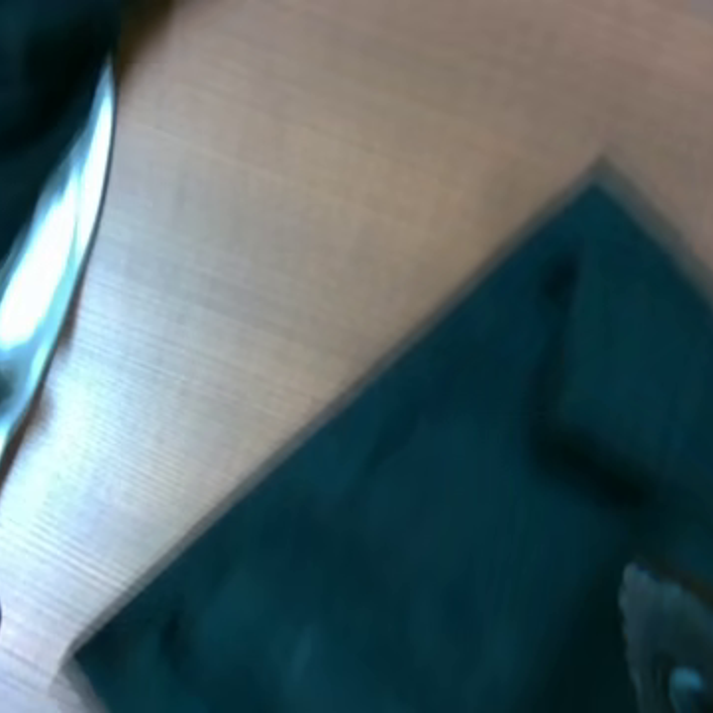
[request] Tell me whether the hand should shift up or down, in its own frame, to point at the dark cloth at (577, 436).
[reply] down
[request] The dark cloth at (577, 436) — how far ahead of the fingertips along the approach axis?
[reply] 133 millimeters
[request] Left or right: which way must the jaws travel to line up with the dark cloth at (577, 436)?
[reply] right
